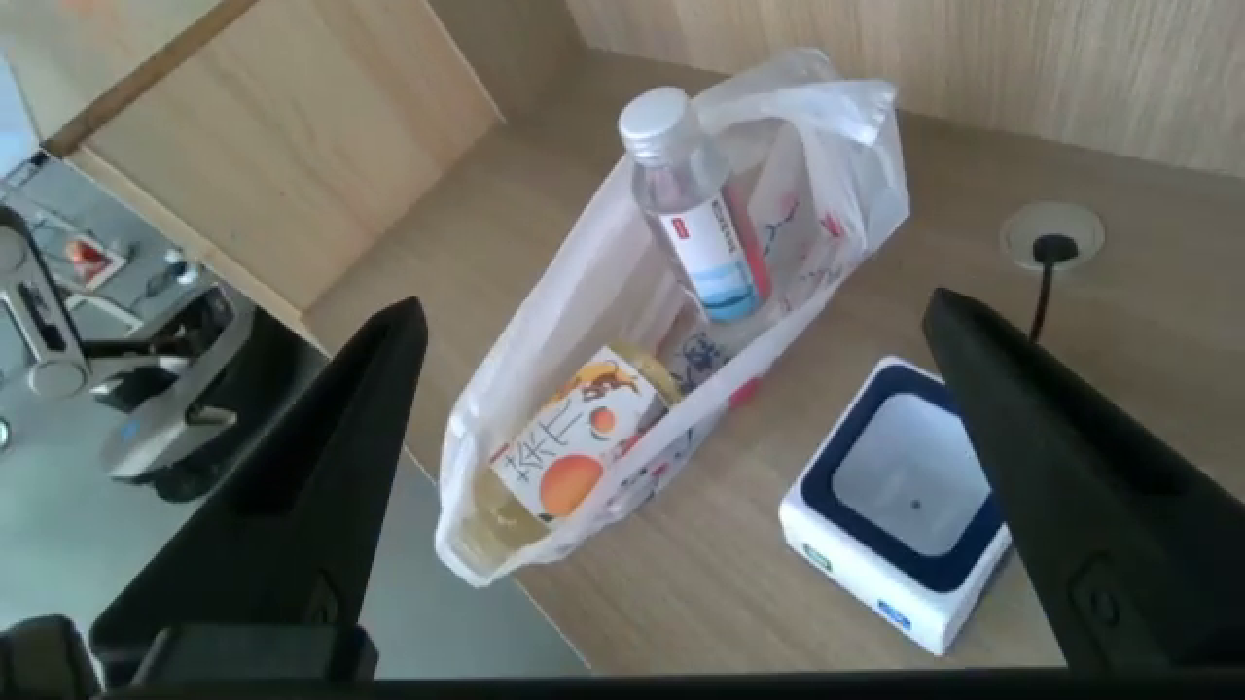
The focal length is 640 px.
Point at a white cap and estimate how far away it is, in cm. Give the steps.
Pixel: (658, 123)
Edges: (625, 144), (692, 110)
Size in pixels = sqrt((692 - 625)^2 + (144 - 110)^2) = 75 px
Real size ≈ 4.0 cm
Depth = focal length * real size / size in pixels = 640 * 4.0 / 75 = 34.1 cm
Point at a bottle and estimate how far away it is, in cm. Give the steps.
Pixel: (689, 201)
Edges: (650, 228), (734, 186)
Size in pixels = sqrt((734 - 650)^2 + (228 - 186)^2) = 94 px
Real size ≈ 5.3 cm
Depth = focal length * real size / size in pixels = 640 * 5.3 / 94 = 36.1 cm
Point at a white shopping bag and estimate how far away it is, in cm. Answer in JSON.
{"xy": [802, 123], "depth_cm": 45.7}
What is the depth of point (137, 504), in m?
1.793
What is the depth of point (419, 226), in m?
0.721
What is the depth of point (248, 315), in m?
1.725
